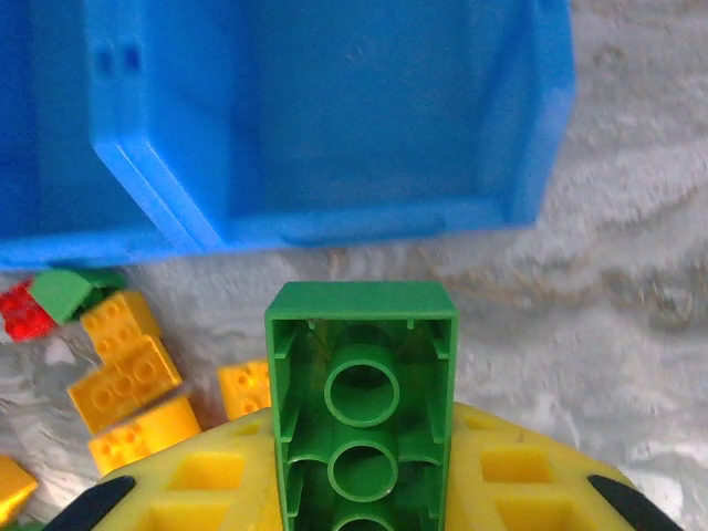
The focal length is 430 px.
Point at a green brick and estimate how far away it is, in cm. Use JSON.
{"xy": [362, 351], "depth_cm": 7.2}
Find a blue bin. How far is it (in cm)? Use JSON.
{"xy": [254, 124], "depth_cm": 25.2}
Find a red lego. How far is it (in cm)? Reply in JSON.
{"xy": [28, 321], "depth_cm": 25.8}
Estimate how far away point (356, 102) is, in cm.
24.9
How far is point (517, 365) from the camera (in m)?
0.239
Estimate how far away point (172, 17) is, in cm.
17.3
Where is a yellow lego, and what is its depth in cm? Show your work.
Location: (126, 384)
Edge pixels: (110, 363), (138, 408)
Span in the image = sqrt((138 - 110)^2 + (408 - 363)^2) = 53 px
True span ≈ 3.2 cm
Depth = focal length * true span / span in the image = 430 * 3.2 / 53 = 26.0 cm
